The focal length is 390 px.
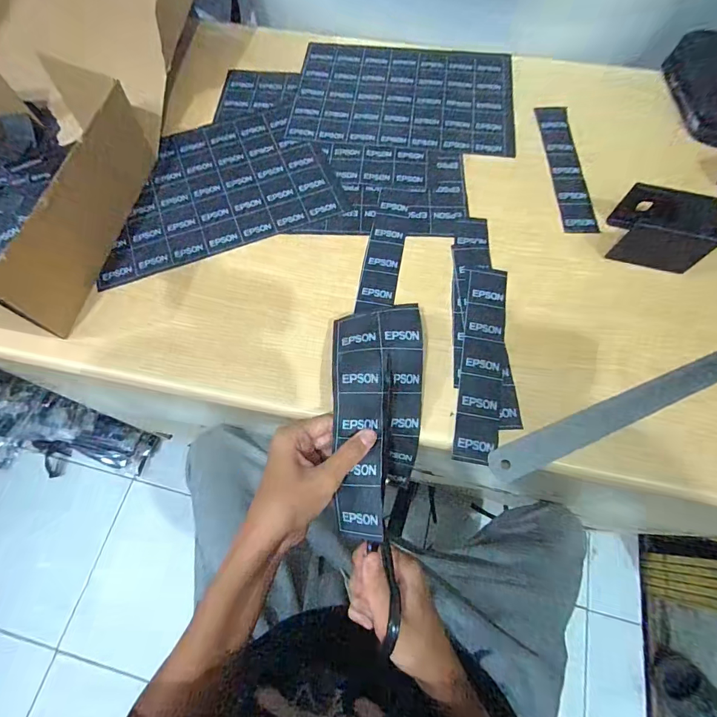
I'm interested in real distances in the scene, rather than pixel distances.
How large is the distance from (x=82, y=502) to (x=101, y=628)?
324 millimetres

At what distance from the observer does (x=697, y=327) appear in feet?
1.32

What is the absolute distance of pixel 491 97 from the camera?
537 millimetres

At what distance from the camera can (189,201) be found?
466 millimetres

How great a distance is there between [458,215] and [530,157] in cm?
13.1

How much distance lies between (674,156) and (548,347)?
33.4cm

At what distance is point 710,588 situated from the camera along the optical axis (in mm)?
843

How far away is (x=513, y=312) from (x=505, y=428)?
4.96 inches

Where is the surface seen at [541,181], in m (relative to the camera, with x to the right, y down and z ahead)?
(0.218, -0.211, 0.473)

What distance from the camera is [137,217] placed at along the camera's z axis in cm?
45.5

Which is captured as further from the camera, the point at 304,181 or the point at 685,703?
the point at 685,703

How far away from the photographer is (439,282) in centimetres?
42.3

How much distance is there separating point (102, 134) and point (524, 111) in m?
0.51

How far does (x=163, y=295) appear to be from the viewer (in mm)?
418

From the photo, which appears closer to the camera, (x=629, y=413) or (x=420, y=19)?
(x=629, y=413)

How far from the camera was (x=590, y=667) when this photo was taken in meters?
0.90

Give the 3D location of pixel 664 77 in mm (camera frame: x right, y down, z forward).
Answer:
(417, -384, 546)

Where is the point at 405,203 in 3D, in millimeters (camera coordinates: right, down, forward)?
(55, -184, 465)

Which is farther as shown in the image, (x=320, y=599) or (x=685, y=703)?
(x=685, y=703)

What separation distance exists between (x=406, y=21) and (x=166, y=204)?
529mm

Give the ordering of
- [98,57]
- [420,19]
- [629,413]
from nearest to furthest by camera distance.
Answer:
[629,413]
[98,57]
[420,19]

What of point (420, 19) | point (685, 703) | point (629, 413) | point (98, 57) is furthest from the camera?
point (685, 703)

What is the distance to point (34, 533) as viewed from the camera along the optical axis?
108.3 cm
